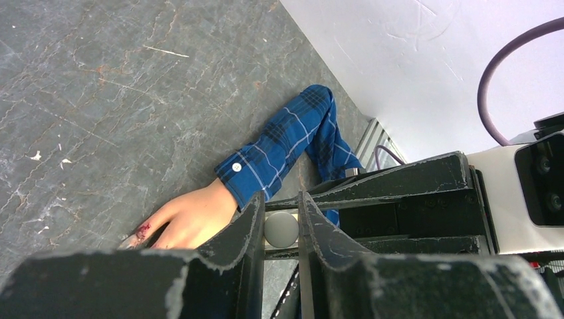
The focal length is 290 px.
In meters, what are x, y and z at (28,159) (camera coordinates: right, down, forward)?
(-0.266, -0.001, 0.293)

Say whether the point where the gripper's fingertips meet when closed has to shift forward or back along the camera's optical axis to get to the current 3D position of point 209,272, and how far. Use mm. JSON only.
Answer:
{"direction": "back", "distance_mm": 108}

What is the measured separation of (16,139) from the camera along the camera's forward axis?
0.959ft

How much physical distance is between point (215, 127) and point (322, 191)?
1.009 ft

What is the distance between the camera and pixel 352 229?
205 millimetres

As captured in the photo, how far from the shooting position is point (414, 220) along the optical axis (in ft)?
0.60

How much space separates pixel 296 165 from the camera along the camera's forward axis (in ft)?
1.80

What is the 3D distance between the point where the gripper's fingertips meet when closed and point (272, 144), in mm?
322

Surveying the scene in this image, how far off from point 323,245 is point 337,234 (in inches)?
0.40

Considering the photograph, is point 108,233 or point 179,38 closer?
point 108,233

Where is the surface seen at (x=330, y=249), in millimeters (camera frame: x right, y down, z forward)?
(12, 24, 76)

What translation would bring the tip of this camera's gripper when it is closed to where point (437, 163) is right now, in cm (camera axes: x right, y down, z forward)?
(8.8, -1.7, 1.3)

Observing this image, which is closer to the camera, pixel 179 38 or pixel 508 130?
pixel 179 38

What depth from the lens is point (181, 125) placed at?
1.373ft

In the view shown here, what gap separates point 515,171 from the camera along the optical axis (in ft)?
0.52

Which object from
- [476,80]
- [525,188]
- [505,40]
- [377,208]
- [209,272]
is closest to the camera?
[209,272]

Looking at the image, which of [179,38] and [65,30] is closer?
[65,30]

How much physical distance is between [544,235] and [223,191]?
319mm

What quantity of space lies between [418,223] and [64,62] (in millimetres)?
418

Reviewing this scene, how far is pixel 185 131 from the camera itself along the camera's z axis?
420 mm

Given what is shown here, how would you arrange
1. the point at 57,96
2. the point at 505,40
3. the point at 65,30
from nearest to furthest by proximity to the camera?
the point at 57,96, the point at 65,30, the point at 505,40

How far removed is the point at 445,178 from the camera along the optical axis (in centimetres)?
15.9

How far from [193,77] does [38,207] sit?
268 mm

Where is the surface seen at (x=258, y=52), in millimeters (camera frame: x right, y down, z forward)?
(-57, -217, 580)

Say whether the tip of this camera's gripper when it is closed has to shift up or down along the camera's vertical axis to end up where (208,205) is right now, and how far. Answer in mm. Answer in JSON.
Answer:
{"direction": "down", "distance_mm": 39}

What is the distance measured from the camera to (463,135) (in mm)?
730

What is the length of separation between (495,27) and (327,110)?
0.38 metres
